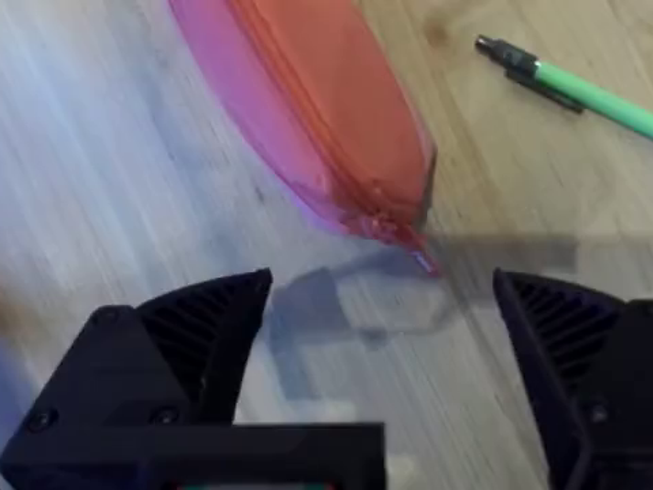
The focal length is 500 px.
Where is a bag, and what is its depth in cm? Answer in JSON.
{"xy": [289, 56], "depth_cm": 19.2}
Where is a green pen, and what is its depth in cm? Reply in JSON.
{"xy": [550, 80], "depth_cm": 25.0}
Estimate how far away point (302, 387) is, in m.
0.29
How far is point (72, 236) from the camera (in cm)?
30.2
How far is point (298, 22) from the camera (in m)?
0.20
